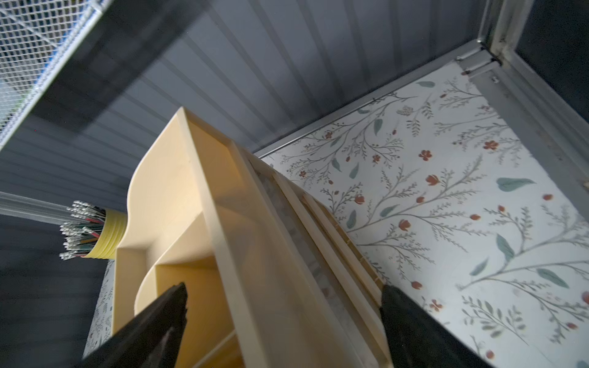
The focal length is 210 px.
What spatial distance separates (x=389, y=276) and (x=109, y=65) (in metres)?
0.530

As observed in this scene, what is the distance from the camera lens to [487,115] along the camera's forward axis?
0.295m

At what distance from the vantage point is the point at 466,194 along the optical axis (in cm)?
27.7

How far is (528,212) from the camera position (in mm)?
241

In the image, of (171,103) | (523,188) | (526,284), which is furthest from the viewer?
(171,103)

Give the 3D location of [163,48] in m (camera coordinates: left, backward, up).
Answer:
(0.191, -0.323, 0.193)

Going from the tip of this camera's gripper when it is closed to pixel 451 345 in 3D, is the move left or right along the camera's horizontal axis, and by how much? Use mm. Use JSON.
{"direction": "right", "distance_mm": 50}

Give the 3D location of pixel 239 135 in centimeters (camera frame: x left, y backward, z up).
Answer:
(11.2, -50.3, 10.2)

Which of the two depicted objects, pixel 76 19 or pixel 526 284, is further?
pixel 526 284

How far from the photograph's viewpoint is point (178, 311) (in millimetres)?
84

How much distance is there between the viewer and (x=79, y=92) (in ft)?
1.200

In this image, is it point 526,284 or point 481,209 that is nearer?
point 526,284

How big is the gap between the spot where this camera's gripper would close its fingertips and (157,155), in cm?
13.6

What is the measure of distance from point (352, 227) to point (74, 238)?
0.611 meters

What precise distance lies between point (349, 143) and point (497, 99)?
21.6 cm

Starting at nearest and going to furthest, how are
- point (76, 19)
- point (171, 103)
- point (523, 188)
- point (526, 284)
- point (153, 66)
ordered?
point (76, 19)
point (526, 284)
point (523, 188)
point (153, 66)
point (171, 103)

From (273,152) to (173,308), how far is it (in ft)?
1.407

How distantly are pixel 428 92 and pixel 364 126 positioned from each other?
0.367ft

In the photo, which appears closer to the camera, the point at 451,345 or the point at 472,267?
the point at 451,345

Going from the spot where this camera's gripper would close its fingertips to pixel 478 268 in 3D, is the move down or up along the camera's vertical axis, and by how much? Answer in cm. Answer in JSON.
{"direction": "down", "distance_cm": 4.7}

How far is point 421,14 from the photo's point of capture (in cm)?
32.5

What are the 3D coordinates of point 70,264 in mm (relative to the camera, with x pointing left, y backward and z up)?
(700, -670, -256)

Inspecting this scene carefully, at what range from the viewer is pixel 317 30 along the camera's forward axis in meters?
0.326

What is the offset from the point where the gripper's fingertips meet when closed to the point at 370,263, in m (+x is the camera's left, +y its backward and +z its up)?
(-0.125, -0.211, -0.064)

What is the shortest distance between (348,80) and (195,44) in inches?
11.00

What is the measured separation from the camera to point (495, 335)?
223mm

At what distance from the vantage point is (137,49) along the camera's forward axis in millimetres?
320
